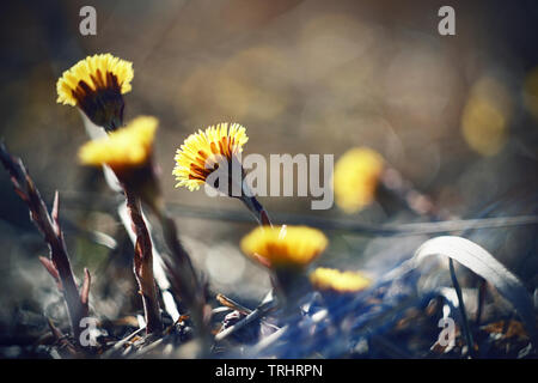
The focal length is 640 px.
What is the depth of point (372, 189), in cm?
28.9
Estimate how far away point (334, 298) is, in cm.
19.3
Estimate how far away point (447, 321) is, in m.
0.197
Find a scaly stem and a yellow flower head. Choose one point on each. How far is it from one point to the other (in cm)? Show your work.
Scaly stem: at (144, 265), depth ≈ 19.3 cm
Yellow flower head: at (285, 245), depth ≈ 18.3 cm
Offset across the image ≈ 4.3 cm
Depth offset = 19.3 − 18.3 = 1.0 cm
Straight-line distance = √(offset across the image² + depth offset²) = √(4.3² + 1.0²) = 4.4 cm
